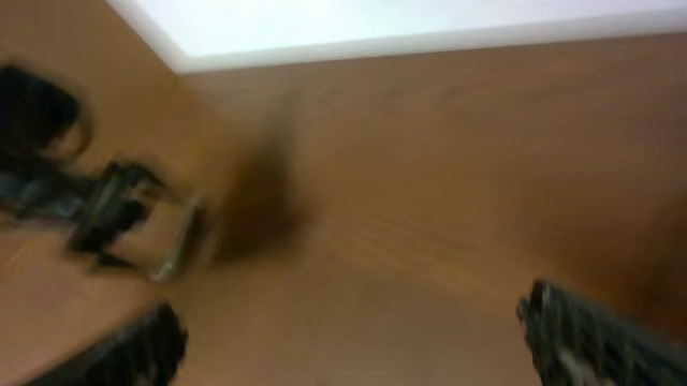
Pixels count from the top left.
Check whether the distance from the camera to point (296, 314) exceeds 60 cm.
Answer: No.
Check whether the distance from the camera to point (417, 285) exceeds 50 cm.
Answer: No.
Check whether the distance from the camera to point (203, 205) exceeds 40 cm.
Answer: Yes.
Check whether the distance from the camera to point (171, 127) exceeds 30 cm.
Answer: Yes.
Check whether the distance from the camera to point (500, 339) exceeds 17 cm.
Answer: Yes.
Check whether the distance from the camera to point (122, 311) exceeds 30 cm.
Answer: Yes.
